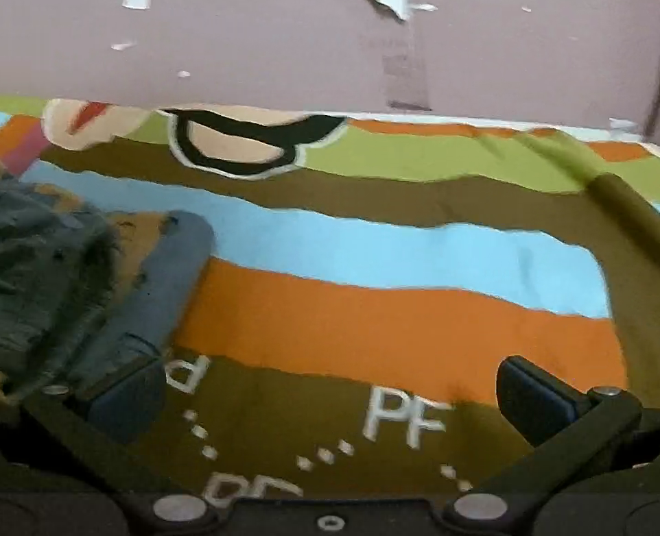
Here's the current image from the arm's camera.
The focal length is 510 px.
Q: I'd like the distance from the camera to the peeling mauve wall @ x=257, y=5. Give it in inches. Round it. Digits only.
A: 18
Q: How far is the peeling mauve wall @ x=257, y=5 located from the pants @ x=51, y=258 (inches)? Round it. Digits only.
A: 15
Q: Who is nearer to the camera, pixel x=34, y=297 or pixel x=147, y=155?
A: pixel x=34, y=297
